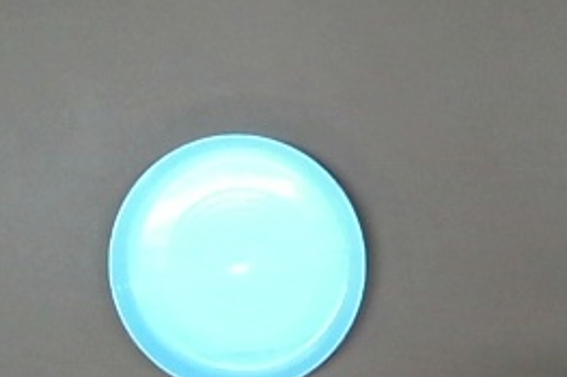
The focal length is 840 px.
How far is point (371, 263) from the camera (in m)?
0.606
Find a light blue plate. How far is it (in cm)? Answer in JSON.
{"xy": [238, 244], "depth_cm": 60.6}
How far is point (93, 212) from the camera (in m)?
0.620
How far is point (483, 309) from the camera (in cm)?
60.1
